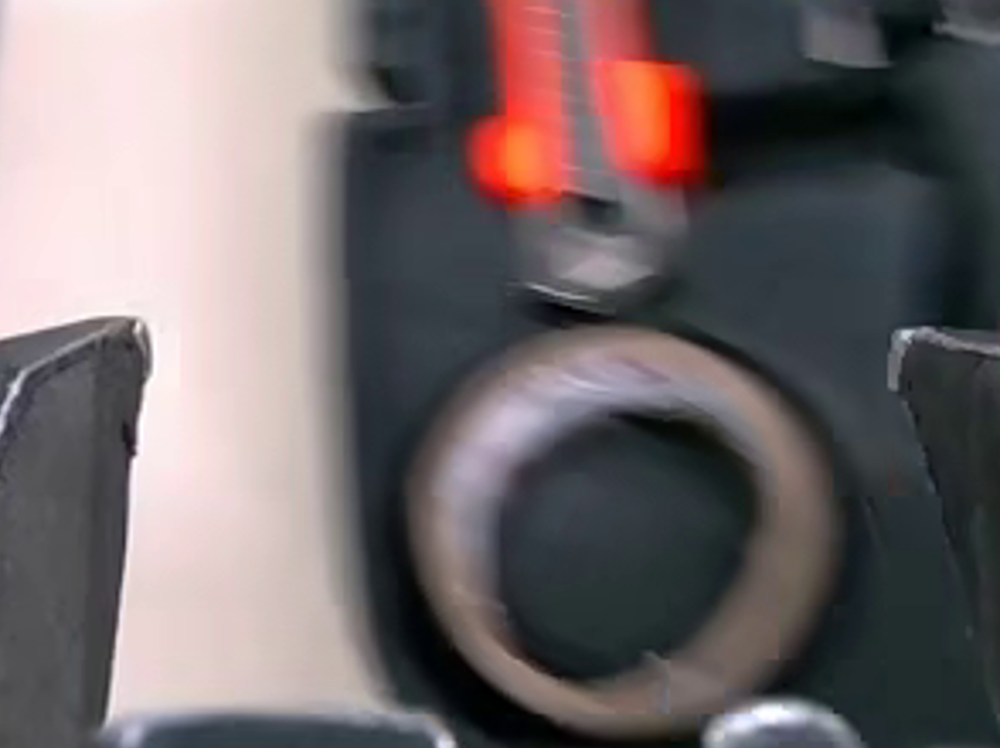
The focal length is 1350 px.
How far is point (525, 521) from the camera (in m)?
0.177
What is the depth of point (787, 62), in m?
0.197
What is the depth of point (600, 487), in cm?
17.8
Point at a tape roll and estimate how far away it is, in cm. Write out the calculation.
Pixel: (569, 382)
Edge pixels: (443, 411), (797, 647)
Apparent size = sqrt((797 - 443)^2 + (647 - 411)^2) = 425 px
Actual size ≈ 5.5 cm
Depth = focal length * actual size / apparent size = 1350 * 5.5 / 425 = 17.5 cm
